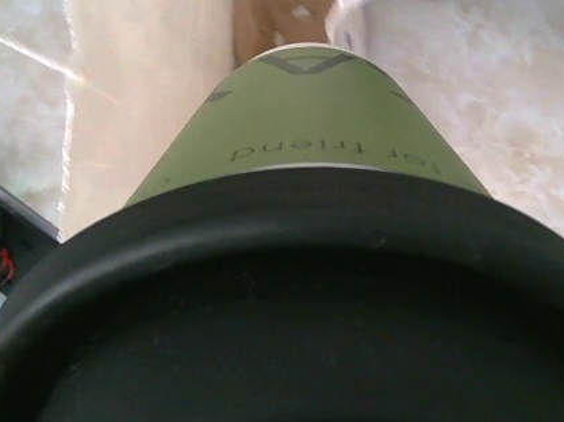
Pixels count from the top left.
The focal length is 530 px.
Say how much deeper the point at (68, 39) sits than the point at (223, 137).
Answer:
0.472 metres
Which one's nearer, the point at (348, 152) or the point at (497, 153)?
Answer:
The point at (348, 152)
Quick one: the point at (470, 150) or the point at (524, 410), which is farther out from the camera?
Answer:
The point at (470, 150)
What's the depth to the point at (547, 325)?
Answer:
0.059 metres
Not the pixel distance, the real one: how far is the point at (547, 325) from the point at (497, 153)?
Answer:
0.414 metres
